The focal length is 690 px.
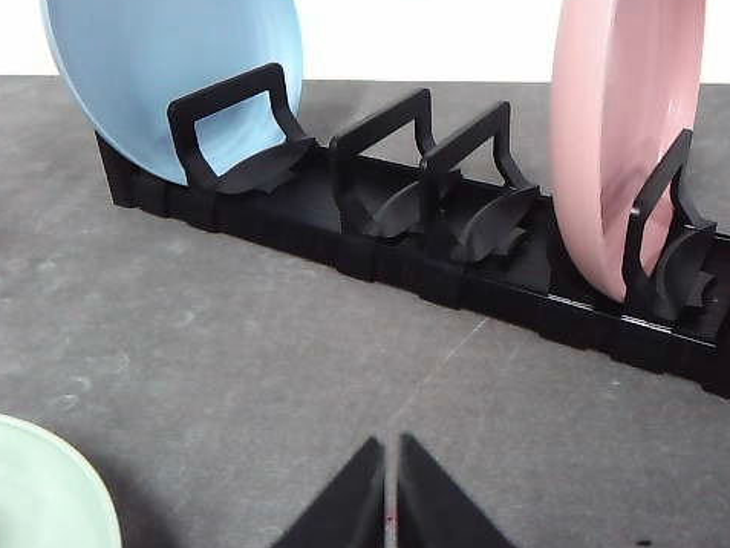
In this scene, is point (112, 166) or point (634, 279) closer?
point (634, 279)

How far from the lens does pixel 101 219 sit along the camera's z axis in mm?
467

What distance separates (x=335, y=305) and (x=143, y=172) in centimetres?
17.5

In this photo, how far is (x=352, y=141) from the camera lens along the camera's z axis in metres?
0.377

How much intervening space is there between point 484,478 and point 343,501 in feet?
0.599

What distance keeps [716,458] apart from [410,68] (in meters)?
0.520

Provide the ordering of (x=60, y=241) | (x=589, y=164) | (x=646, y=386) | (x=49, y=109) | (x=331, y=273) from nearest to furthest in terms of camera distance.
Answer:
(x=589, y=164)
(x=646, y=386)
(x=331, y=273)
(x=60, y=241)
(x=49, y=109)

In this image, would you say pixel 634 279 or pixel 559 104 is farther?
pixel 634 279

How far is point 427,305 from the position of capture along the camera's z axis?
0.369 metres

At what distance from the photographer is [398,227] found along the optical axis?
403mm

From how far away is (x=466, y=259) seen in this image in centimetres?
36.4

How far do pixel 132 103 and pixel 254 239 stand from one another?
11.4cm

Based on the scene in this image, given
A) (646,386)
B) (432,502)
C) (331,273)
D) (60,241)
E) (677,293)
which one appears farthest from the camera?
(60,241)

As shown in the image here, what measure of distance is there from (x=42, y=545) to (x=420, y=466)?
18.9cm

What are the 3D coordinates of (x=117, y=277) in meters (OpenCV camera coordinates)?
(-0.142, 0.002, 0.403)

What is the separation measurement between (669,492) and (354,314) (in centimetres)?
17.3

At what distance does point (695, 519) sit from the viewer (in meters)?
0.246

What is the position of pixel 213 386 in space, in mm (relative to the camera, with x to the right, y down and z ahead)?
(-70, 52, 320)

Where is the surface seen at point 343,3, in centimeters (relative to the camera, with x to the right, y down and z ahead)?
(-2.0, -25.9, 67.6)

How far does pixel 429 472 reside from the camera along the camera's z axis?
108 mm

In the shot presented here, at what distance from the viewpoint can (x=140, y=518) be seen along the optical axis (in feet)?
0.847

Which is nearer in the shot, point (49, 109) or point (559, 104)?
point (559, 104)

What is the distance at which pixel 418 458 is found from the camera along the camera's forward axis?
0.115 meters
